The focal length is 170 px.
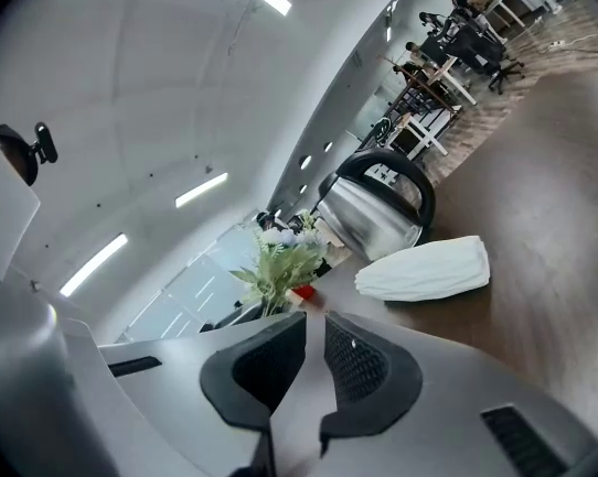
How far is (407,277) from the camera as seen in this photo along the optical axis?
0.177 m

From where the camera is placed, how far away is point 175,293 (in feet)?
8.337

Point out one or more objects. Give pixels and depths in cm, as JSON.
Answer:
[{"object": "white vase", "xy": [425, 269], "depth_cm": 15.5}]

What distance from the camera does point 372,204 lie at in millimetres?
246

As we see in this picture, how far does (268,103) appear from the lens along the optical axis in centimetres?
267.7

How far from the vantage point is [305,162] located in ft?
15.768

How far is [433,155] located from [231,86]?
3522 mm

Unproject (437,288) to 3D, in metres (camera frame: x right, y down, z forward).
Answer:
(0.145, 0.054, 0.140)

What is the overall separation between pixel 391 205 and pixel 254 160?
404.6 cm

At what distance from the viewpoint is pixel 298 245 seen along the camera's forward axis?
10.85 inches

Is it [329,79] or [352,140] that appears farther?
[352,140]

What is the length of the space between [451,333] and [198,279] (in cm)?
347.7

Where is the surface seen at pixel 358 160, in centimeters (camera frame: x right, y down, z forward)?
(9.2, -12.3, 23.5)

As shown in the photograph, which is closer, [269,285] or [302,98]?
[269,285]

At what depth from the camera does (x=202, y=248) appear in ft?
10.384

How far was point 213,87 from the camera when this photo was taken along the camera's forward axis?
6.620 ft

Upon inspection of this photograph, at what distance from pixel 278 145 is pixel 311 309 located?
3.575m
